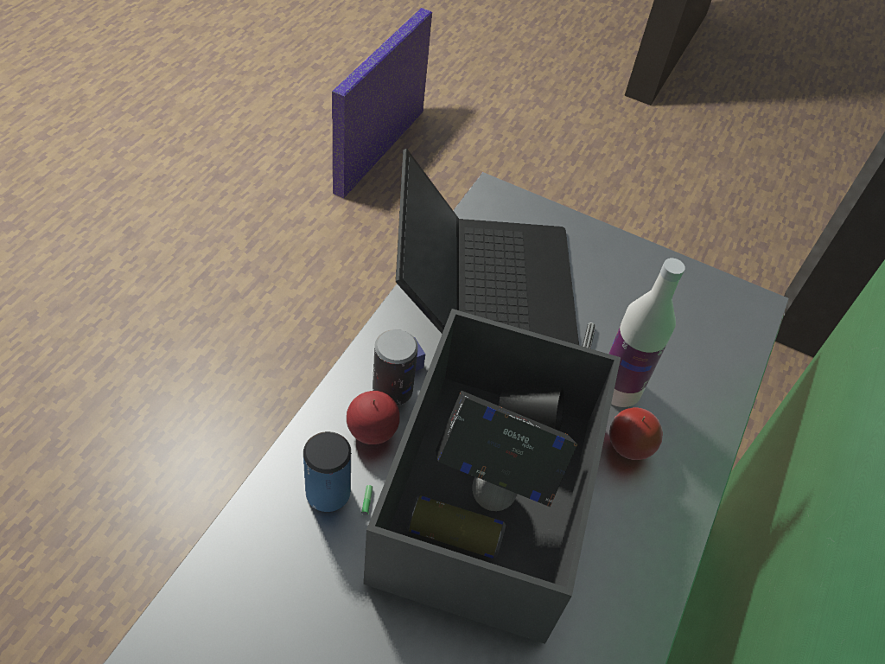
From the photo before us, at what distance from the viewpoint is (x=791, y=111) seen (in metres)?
3.135

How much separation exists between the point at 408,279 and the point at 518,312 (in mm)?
252

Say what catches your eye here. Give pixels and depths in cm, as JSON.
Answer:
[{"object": "bottle", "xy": [645, 335], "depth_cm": 126.1}]

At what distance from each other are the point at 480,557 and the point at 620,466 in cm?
27.8

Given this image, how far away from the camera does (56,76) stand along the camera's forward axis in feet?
9.365

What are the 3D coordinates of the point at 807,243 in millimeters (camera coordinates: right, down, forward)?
(1157, -281, 2691)

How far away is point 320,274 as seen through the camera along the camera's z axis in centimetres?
241.3

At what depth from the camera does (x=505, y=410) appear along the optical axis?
3.918 feet

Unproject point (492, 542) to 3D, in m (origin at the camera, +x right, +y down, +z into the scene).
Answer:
(0.069, 0.292, 1.178)

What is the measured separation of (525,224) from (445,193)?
1074mm

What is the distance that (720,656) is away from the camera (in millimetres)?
1329

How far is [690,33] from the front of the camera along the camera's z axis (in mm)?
3235

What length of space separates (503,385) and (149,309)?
4.184 feet

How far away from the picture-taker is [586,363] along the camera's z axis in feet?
4.169

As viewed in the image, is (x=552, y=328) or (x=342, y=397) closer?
(x=342, y=397)

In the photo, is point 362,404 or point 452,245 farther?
point 452,245

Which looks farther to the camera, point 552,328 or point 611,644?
point 552,328

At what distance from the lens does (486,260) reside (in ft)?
5.139
